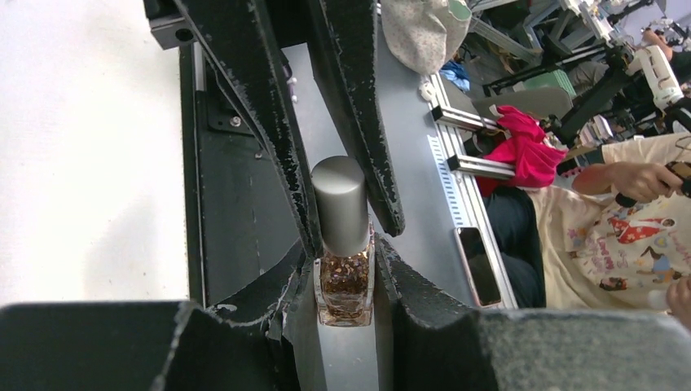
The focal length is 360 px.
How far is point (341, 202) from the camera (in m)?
0.102
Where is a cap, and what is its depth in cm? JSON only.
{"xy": [336, 173], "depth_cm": 10.3}
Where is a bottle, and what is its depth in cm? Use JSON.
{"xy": [344, 269], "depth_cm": 11.9}
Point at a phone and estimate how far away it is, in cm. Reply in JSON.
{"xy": [468, 236], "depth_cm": 68.5}
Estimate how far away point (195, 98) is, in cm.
46.5
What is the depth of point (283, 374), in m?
0.065
